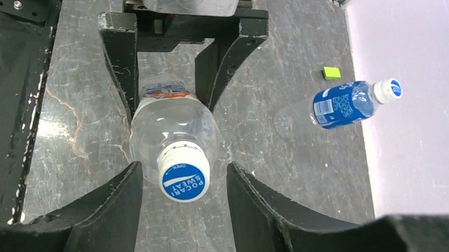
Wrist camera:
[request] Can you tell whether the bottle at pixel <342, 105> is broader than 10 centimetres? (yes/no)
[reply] no
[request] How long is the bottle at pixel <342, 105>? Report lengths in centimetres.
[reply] 21.4 centimetres
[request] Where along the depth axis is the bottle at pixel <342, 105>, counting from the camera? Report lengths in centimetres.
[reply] 41.8 centimetres
